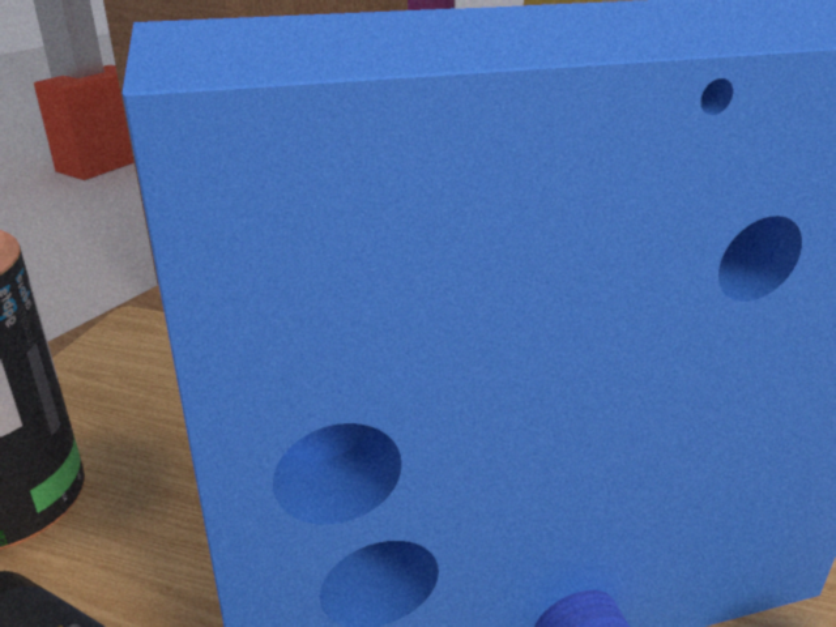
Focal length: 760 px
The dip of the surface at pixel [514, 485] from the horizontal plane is 90 deg.
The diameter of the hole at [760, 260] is 2.5cm.
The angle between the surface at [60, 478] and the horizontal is 90 deg.
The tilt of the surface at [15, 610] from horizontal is 20 deg.
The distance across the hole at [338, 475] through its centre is 3.4cm.
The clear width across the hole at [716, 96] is 0.8cm.
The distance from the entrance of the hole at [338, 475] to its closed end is 2.6cm.
